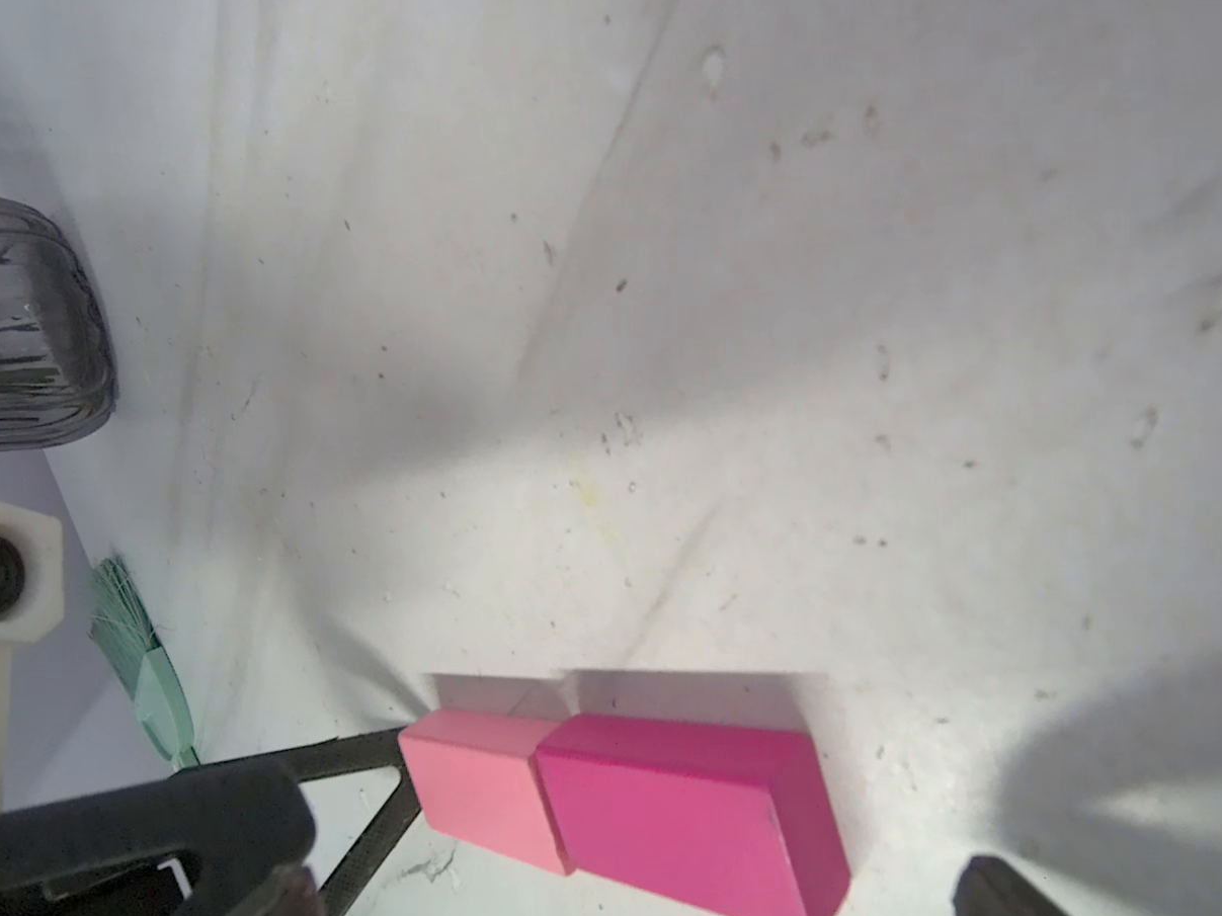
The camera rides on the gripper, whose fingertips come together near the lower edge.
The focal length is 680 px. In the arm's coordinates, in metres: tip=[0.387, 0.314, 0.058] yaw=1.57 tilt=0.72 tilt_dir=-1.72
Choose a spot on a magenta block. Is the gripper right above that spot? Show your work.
Magenta block: pixel (688, 809)
Going straight down, the gripper lands at: (733, 799)
Offset right in the image ≈ -0.009 m
Offset up in the image ≈ -0.007 m
Image right, in the arm's axes = (cos(yaw), sin(yaw)) = (cos(1.57), sin(1.57)) = (0.001, 1.000)
Image up, in the arm's axes = (-sin(yaw), cos(yaw)) = (-1.000, 0.001)
Move = offset right × image right + offset up × image up = -0.009 × (0.001, 1.000) + (-0.007) × (-1.000, 0.001) = (0.007, -0.009) m
New position = tip + move = (0.387, 0.314) + (0.007, -0.009) = (0.394, 0.305) m
Length of the move = √(0.007² + (-0.009)²) = 0.011 m
Lined up (within 0.02 m)? 0.011 < 0.02, so yes
